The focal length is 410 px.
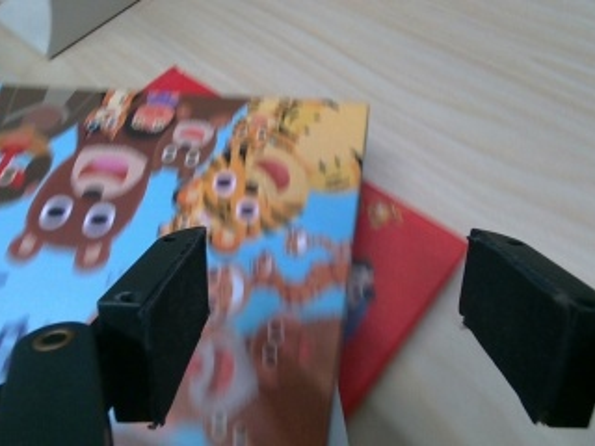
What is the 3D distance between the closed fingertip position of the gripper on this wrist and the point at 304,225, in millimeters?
25

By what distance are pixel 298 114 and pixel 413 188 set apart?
5.9cm

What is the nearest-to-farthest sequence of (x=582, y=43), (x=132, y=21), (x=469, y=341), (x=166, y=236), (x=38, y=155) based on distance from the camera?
(x=166, y=236) < (x=469, y=341) < (x=38, y=155) < (x=582, y=43) < (x=132, y=21)

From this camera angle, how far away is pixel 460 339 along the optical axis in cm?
14.3

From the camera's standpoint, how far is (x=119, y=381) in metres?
0.066

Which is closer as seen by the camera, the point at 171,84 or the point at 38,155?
the point at 38,155

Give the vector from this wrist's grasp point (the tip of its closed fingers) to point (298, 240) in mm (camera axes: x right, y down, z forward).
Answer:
(-8, -1, 21)

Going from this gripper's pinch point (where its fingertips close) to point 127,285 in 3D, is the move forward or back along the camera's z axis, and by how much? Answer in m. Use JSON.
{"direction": "back", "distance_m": 0.044}

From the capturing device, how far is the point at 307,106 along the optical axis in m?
0.165

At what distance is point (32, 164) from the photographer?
160 mm

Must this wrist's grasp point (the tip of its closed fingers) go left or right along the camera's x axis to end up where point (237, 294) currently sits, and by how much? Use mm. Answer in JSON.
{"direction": "left", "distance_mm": 27}

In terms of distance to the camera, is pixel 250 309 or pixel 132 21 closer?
pixel 250 309

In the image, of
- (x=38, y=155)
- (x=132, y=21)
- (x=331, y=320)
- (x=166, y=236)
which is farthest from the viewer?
(x=132, y=21)

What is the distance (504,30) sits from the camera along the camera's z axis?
0.717 ft

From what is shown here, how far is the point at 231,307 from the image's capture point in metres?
0.123

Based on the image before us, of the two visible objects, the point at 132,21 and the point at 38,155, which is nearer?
the point at 38,155

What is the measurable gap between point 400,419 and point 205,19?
24.4 centimetres

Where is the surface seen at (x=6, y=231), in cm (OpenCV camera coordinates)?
(-10.5, 0.3, 14.5)

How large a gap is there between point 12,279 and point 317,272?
0.103m

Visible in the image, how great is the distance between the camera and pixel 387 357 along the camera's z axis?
13.3 cm

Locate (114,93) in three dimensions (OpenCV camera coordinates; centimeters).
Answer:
(-8.1, -5.7, 17.7)

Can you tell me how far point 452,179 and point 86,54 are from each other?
0.743ft

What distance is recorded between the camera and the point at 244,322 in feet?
0.398

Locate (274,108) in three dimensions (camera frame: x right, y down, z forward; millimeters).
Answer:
(-9, -47, 165)

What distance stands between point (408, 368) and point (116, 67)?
226mm

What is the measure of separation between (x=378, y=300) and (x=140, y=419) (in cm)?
9.2

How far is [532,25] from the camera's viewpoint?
0.718 feet
